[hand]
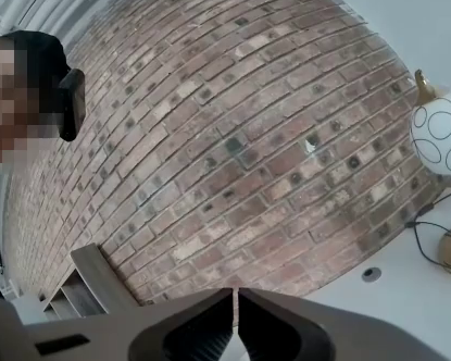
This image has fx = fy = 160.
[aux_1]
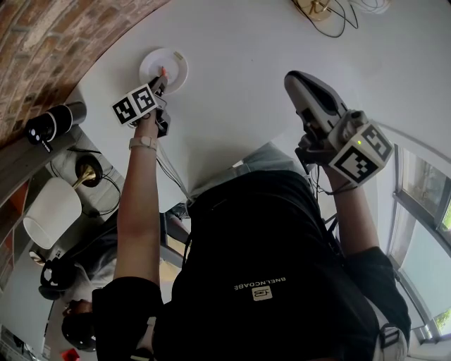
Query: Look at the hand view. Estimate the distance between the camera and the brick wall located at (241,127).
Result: 0.462 m
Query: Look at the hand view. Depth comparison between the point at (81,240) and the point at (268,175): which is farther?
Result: the point at (81,240)
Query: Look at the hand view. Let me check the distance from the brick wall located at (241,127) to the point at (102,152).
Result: 0.522 m
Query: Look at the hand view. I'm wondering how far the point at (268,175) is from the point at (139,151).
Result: 0.422 m
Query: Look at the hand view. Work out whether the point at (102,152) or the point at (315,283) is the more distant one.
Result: the point at (102,152)
